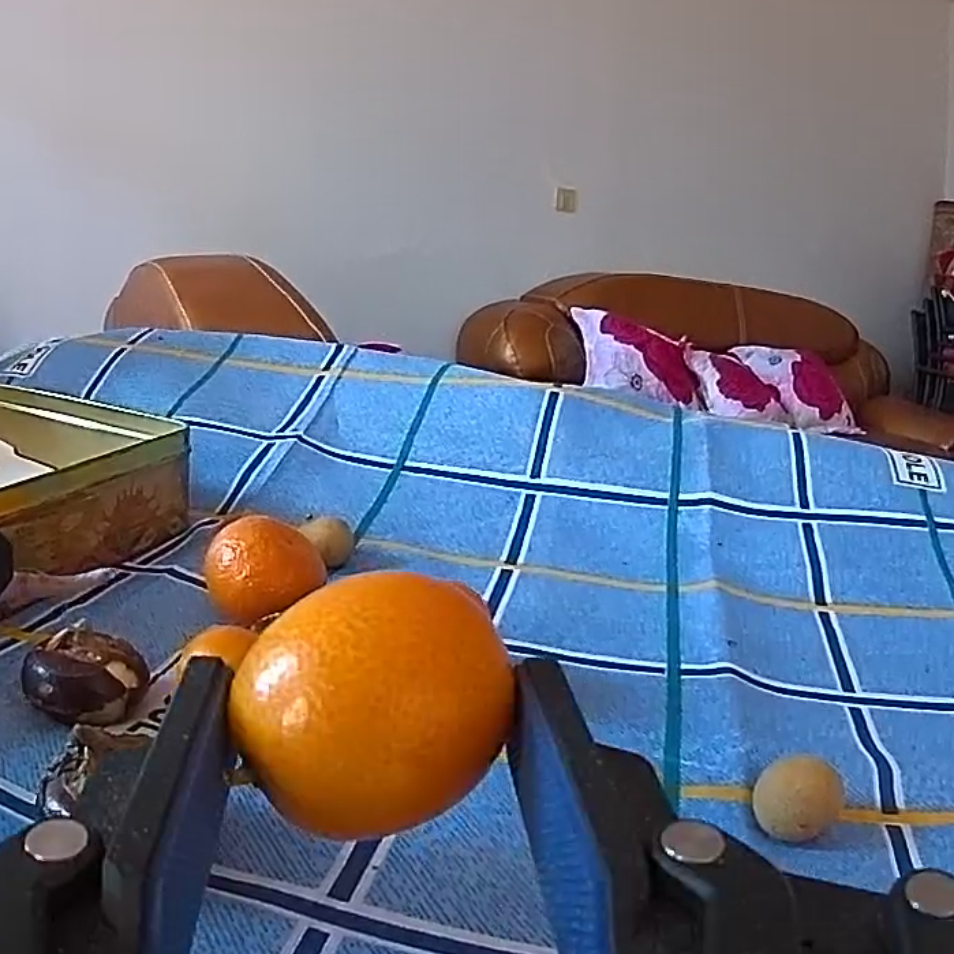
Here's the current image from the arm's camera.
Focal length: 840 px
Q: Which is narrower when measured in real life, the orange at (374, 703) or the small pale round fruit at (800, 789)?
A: The small pale round fruit
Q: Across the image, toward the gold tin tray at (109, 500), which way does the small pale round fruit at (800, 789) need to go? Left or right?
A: Left
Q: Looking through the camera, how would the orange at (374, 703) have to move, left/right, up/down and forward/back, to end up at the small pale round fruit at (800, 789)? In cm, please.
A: 12.0 centimetres right, then 6.2 centimetres down, then 9.9 centimetres forward
